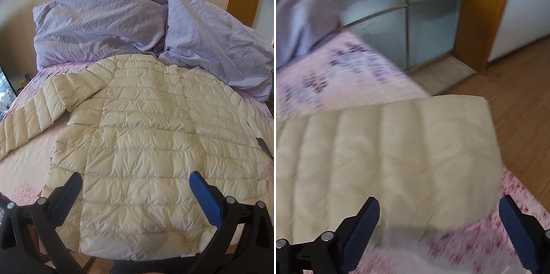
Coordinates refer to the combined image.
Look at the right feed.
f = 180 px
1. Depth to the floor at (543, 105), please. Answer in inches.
About 43.5 inches.
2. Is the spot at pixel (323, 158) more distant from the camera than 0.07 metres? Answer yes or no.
Yes.
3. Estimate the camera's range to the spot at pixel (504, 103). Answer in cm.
About 111.8 centimetres.
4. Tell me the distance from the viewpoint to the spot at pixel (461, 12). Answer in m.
About 0.992 metres.
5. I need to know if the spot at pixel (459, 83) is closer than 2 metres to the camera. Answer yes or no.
Yes.
